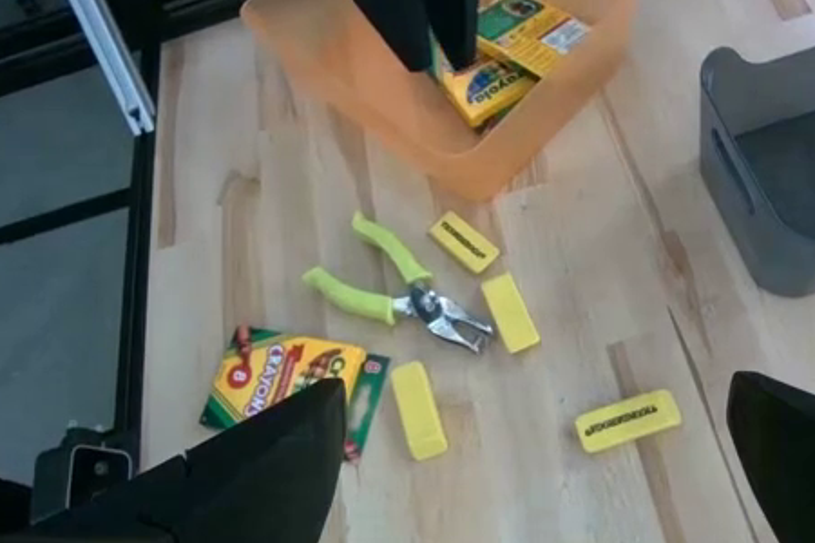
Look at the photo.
Question: For pointing straight at the yellow block seen at column 645, row 413, is the needed shift up or down in the camera frame?
Answer: Down, in the camera frame.

Question: Would moving the gripper 300 mm in its pointing direction leave it still before the yellow block seen at column 645, row 413?
Answer: No

Question: left or right for the yellow block seen at column 645, row 413
Answer: The yellow block seen at column 645, row 413? right.

